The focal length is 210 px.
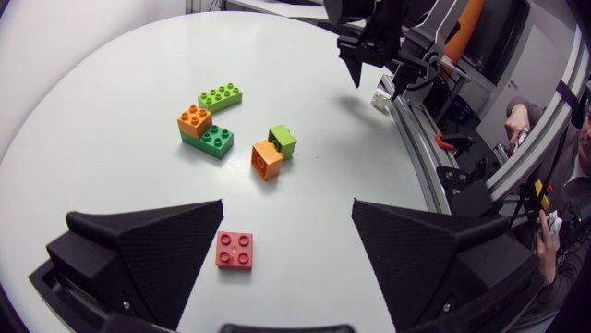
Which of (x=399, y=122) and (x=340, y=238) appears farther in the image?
(x=399, y=122)

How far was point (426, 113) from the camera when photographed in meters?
0.355

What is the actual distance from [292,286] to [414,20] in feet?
6.865

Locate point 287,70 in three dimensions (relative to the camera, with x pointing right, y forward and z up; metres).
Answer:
(0.004, 0.421, 0.168)

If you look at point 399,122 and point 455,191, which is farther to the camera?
point 399,122

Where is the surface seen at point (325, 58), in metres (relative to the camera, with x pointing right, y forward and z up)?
(0.105, 0.512, 0.242)

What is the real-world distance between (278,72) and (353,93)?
160mm

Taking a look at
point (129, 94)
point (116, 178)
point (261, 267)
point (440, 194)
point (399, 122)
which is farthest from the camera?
point (399, 122)

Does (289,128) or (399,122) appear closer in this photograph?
(289,128)

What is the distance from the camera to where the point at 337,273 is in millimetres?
178

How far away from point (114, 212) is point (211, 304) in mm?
144

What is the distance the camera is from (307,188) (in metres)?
0.240

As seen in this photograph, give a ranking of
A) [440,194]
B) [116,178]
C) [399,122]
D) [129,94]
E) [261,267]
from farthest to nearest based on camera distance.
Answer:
[399,122] > [129,94] > [440,194] > [116,178] > [261,267]

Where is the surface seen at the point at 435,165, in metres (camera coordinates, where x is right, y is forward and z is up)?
(0.221, 0.252, -0.021)

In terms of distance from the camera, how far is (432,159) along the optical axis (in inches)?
10.17

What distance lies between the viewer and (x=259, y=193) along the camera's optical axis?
224 millimetres

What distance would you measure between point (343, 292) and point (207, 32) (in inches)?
26.40

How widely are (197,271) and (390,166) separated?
11.49 inches

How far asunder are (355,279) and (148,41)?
713 mm

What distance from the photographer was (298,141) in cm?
28.8

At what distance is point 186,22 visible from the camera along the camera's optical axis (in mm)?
591

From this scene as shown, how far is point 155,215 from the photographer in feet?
0.195

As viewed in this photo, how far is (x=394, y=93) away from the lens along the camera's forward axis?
329 millimetres
